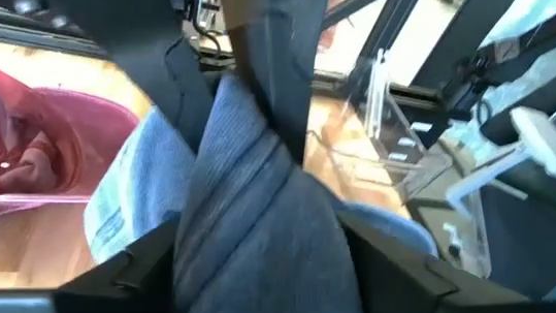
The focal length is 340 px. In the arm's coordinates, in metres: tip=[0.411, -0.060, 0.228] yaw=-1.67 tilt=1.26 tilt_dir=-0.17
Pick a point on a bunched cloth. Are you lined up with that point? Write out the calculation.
Bunched cloth: at (255, 204)
Spot straight below the gripper: (272, 227)
Offset right in the image ≈ -0.014 m
Offset up in the image ≈ -0.021 m (measured in the arm's xy plane; from this camera angle, the point appears above the landing spot)
Image right, in the arm's axes = (cos(yaw), sin(yaw)) = (cos(-1.67), sin(-1.67)) = (-0.099, -0.995)
Image up, in the arm's axes = (-sin(yaw), cos(yaw)) = (0.995, -0.099)
Move = offset right × image right + offset up × image up = -0.014 × (-0.099, -0.995) + (-0.021) × (0.995, -0.099) = (-0.020, 0.016) m
New position = tip + move = (0.411, -0.060) + (-0.020, 0.016) = (0.391, -0.044) m
Length of the move = √((-0.020)² + 0.016²) = 0.026 m
Lined up (within 0.02 m)? 0.026 ≥ 0.02, so no
